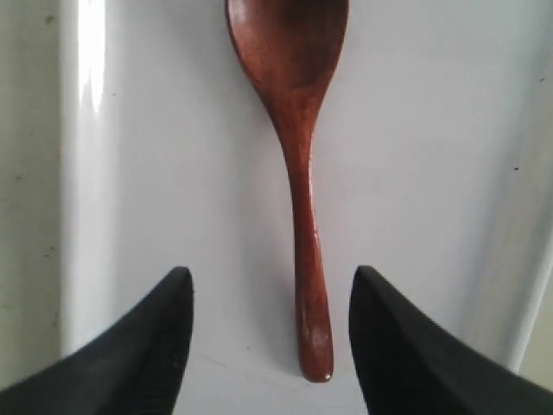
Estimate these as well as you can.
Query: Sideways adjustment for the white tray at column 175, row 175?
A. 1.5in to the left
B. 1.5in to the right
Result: A
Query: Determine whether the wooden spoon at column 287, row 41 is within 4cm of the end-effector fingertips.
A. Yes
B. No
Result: B
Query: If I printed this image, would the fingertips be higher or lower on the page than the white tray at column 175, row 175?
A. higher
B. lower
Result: B
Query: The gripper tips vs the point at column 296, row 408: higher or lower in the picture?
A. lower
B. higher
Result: B
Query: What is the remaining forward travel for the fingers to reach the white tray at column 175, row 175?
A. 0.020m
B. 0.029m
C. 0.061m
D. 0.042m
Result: C
